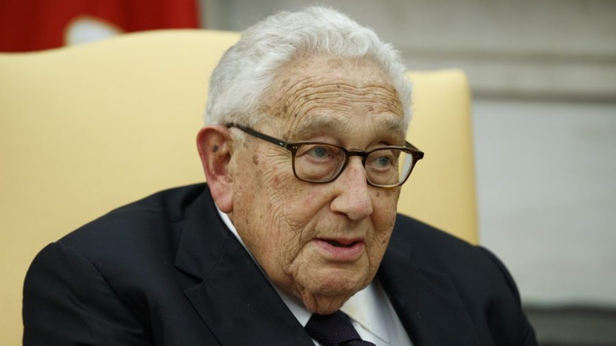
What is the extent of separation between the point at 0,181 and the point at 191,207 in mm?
626

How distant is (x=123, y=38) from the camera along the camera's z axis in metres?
5.68

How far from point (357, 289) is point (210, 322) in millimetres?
414

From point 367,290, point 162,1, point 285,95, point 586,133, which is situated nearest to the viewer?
point 285,95

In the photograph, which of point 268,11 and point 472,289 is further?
point 268,11

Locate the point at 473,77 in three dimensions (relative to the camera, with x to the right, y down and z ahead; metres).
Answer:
(0.87, -0.50, 8.86)

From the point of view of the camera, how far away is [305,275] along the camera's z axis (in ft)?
13.7

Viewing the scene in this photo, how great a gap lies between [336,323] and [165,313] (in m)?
0.62

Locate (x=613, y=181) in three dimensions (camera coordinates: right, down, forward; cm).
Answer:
(171, 5, 940)

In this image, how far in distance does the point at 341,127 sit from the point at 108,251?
662mm

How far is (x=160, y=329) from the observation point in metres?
4.07

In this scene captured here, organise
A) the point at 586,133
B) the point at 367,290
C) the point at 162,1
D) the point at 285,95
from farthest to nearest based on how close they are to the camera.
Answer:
the point at 586,133 → the point at 162,1 → the point at 367,290 → the point at 285,95

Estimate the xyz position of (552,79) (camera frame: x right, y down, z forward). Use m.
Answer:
(1.30, -0.50, 8.95)

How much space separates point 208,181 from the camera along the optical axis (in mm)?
4500

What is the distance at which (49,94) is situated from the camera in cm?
527

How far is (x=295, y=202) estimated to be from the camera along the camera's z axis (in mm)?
4160

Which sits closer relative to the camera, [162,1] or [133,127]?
[133,127]

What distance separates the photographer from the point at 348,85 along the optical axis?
13.9ft

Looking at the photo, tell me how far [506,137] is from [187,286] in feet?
16.6

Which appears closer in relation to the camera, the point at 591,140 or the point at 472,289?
the point at 472,289

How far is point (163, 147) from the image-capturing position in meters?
5.38

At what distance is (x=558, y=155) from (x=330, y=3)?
1705mm

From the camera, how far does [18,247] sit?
4945 mm
